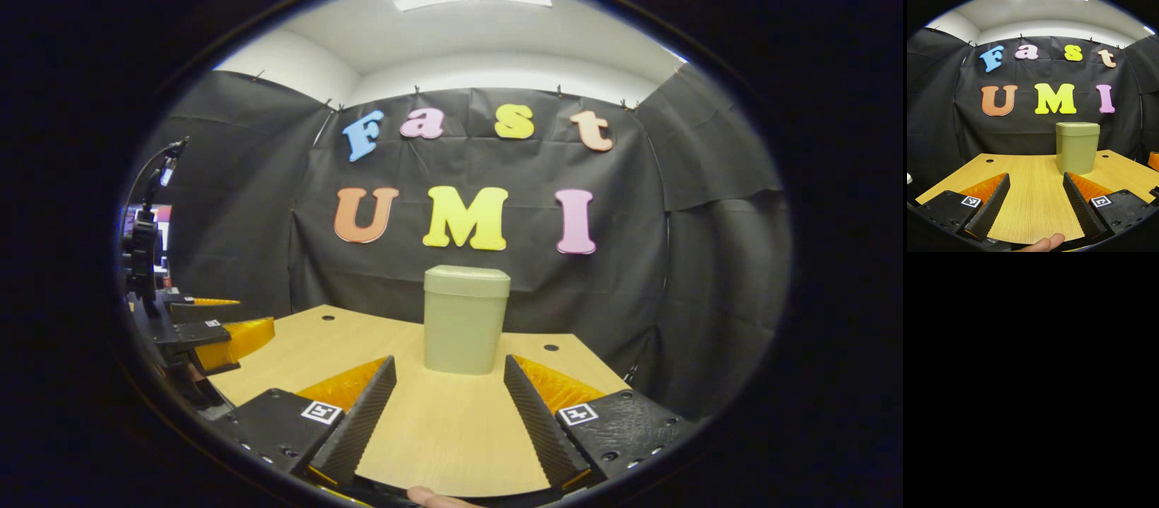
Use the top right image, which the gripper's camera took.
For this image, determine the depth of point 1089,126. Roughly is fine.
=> ~434 mm
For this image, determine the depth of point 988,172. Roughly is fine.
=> ~507 mm
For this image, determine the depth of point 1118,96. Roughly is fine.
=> ~777 mm
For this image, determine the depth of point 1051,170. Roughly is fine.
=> ~542 mm
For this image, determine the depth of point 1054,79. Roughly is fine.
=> ~872 mm
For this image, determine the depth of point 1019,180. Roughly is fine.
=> ~449 mm
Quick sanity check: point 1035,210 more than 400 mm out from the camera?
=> no
